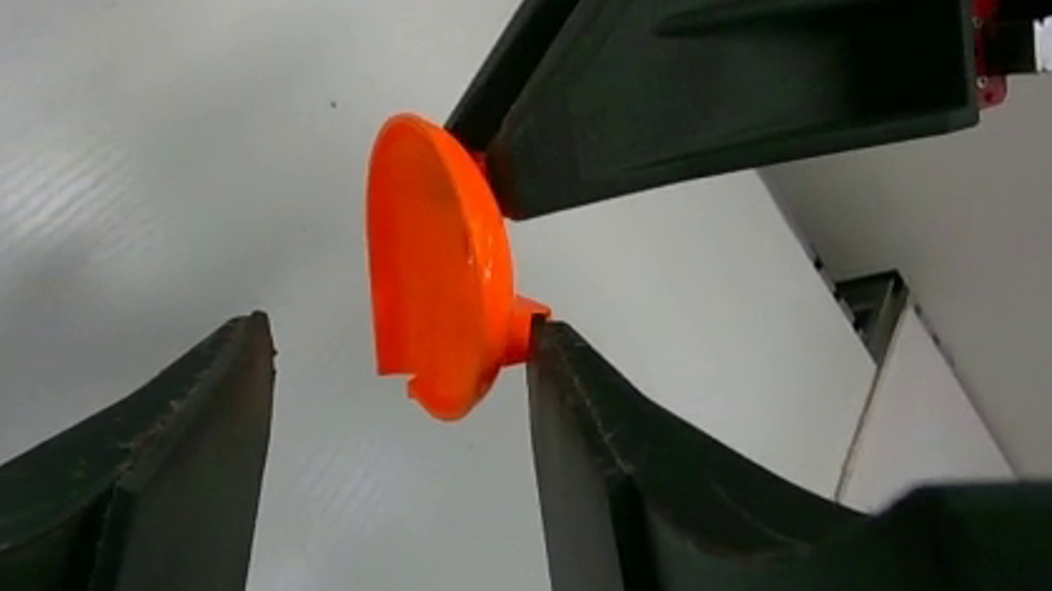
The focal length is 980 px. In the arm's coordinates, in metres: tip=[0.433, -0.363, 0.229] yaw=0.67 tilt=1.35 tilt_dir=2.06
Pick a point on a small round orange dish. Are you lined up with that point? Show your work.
Small round orange dish: at (449, 316)
Spot straight below the gripper: (395, 341)
Gap right in the image ≈ 0.002 m
Gap up in the image ≈ 0.002 m
Image right, in the arm's axes = (cos(yaw), sin(yaw)) = (cos(0.67), sin(0.67)) = (0.784, 0.621)
Image up, in the arm's axes = (-sin(yaw), cos(yaw)) = (-0.621, 0.784)
Move = gap right * image right + gap up * image up = 0.002 * (0.784, 0.621) + 0.002 * (-0.621, 0.784) = (0.000, 0.003) m
Goal = tip + move = (0.433, -0.363) + (0.000, 0.003) = (0.433, -0.360) m
Distance to move = sqrt(0.000^2 + 0.003^2) = 0.003 m
Lined up (within 0.02 m)? 0.003 < 0.02, so yes
